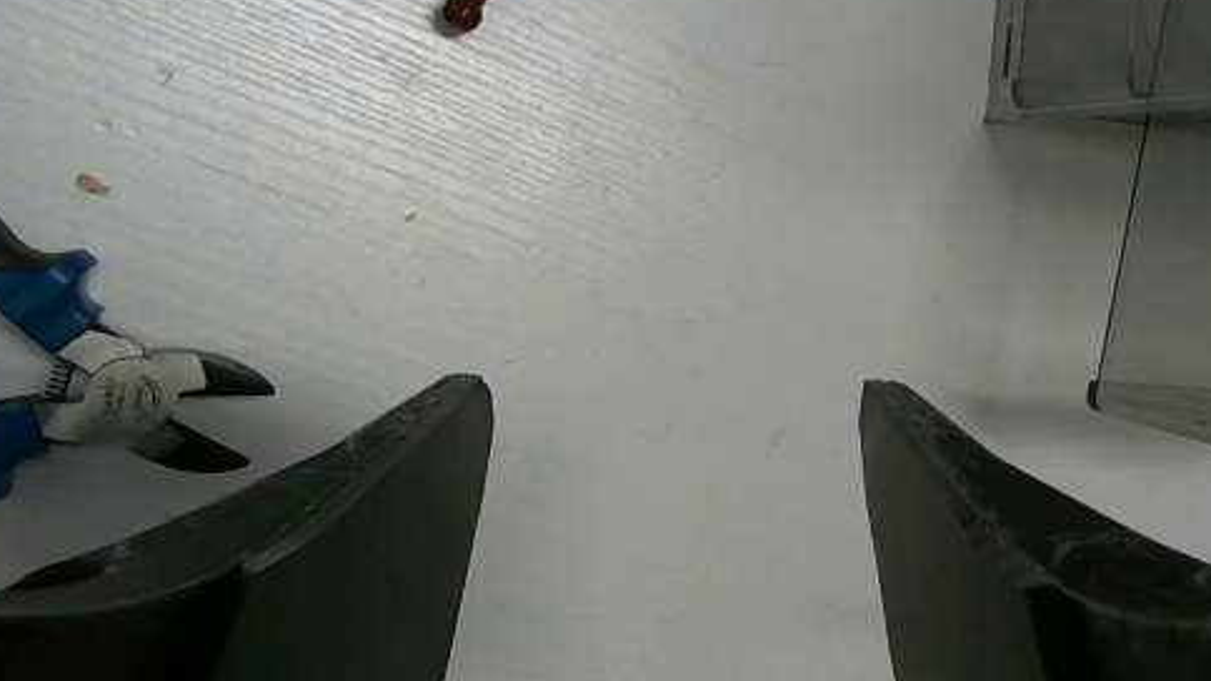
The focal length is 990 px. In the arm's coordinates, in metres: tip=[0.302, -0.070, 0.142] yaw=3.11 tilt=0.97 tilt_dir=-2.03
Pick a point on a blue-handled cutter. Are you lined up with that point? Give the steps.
Blue-handled cutter: at (111, 394)
Where the gripper would land, going straight down: (434, 338)
Offset right in the picture: about -0.074 m
Offset up in the picture: about -0.008 m
Picture right, in the arm's axes = (cos(yaw), sin(yaw)) = (cos(3.11), sin(3.11)) = (-1.000, 0.032)
Picture up, in the arm's axes = (-sin(yaw), cos(yaw)) = (-0.032, -1.000)
Move = offset right * picture right + offset up * picture up = -0.074 * (-1.000, 0.032) + (-0.008) * (-0.032, -1.000) = (0.074, 0.006) m
Goal = tip + move = (0.302, -0.070) + (0.074, 0.006) = (0.376, -0.064) m
Distance to move = sqrt(0.074^2 + 0.006^2) = 0.074 m
Lined up (within 0.02 m)? 0.074 >= 0.02, so no
